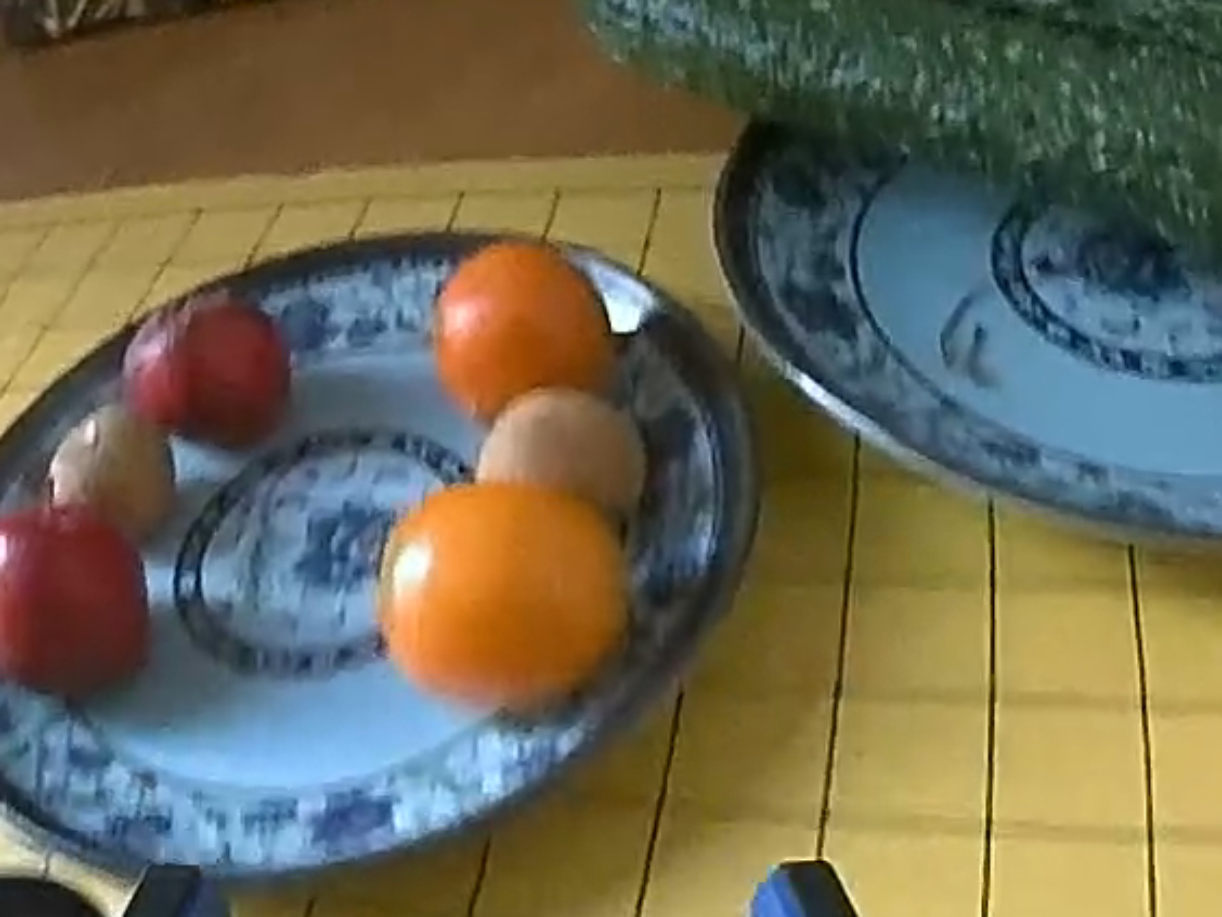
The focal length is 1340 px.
Prompt: If you trim the photo inward from its left edge, which gets cut off first, the wrinkled red fruit at column 55, row 577 or the orange at column 499, row 597?
Response: the wrinkled red fruit

Prompt: After releasing the orange at column 499, row 597, which way in the camera image should the wrist move to get to the wrinkled red fruit at column 55, row 577, right or left?
Response: left

